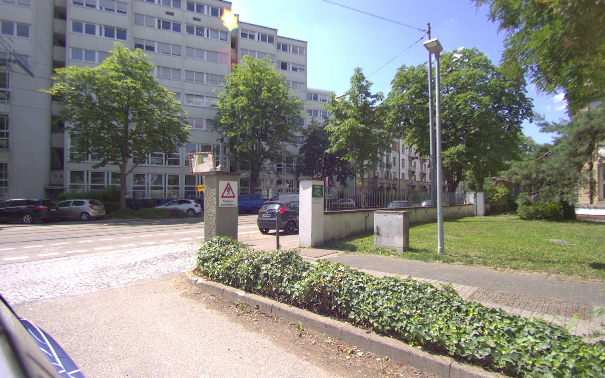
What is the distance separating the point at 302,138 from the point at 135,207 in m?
21.6

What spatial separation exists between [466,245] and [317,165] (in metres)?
32.5

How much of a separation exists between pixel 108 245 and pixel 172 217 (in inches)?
556

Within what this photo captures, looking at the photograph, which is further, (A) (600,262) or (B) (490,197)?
(B) (490,197)

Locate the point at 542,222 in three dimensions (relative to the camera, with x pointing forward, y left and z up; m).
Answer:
(15.74, -12.27, -1.67)

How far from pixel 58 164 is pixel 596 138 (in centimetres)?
4494

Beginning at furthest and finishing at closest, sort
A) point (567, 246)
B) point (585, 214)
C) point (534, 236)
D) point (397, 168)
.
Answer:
point (397, 168), point (585, 214), point (534, 236), point (567, 246)

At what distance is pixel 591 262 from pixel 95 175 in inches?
1688

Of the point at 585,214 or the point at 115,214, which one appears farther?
the point at 115,214

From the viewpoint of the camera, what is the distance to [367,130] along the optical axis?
19.3 meters

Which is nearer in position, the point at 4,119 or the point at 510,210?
the point at 4,119

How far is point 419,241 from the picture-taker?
891cm

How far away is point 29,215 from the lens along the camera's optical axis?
18854 millimetres

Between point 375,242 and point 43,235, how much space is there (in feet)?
43.2

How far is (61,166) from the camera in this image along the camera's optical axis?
3516 cm

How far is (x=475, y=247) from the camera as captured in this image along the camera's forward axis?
7779 mm

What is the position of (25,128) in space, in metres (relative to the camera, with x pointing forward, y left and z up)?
(26.30, 22.76, 4.87)

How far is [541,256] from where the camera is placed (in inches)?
258

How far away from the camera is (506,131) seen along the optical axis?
1204 inches

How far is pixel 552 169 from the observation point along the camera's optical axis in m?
16.1

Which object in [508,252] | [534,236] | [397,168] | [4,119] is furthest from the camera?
[397,168]

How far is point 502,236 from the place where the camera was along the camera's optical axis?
998cm

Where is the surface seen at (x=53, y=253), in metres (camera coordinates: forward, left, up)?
(9.21, 7.17, -1.86)
